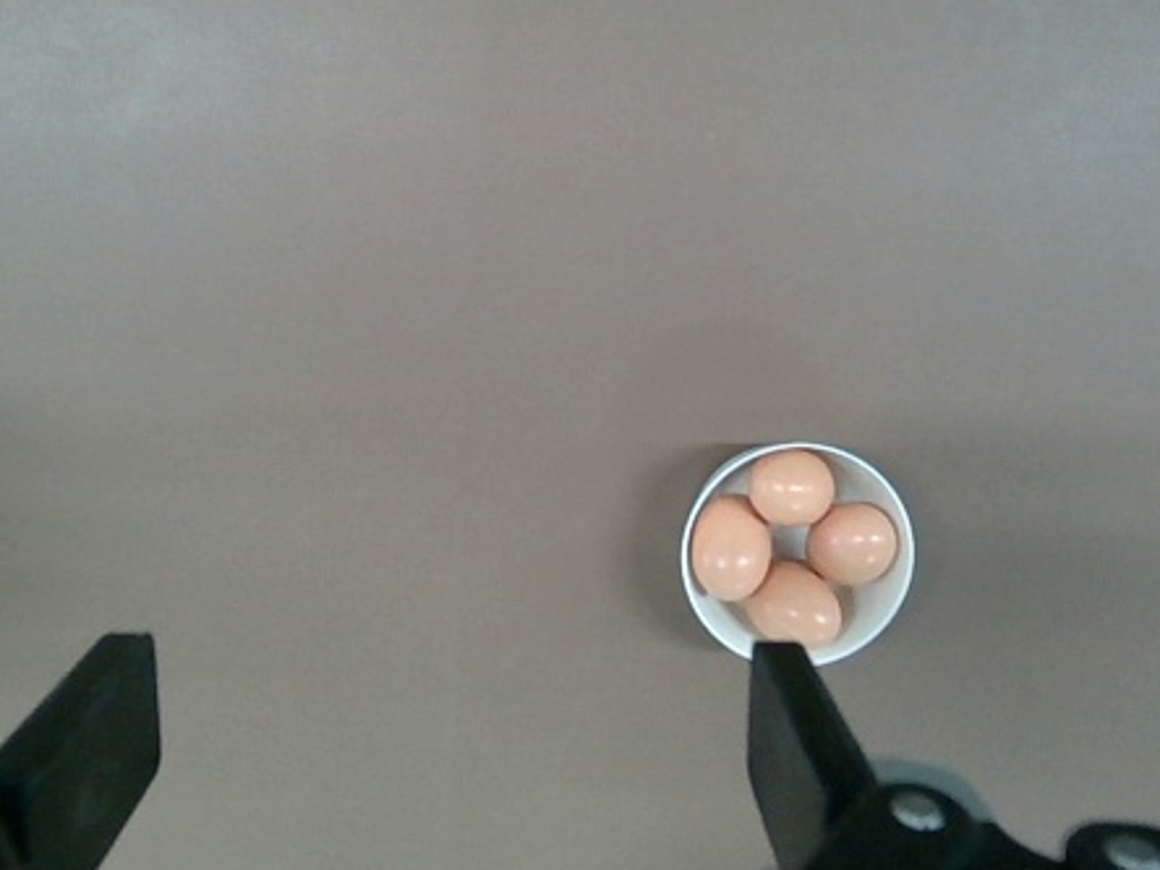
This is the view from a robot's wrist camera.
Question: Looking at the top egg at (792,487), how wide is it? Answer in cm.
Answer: Close to 4.3 cm.

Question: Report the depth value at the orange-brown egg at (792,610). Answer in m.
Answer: Approximately 0.504 m.

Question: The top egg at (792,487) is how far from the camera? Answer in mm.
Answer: Estimated at 511 mm.

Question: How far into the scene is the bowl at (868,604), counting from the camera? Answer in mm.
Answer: I'd say 522 mm.

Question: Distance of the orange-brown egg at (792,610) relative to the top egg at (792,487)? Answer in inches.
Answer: About 2.4 in.

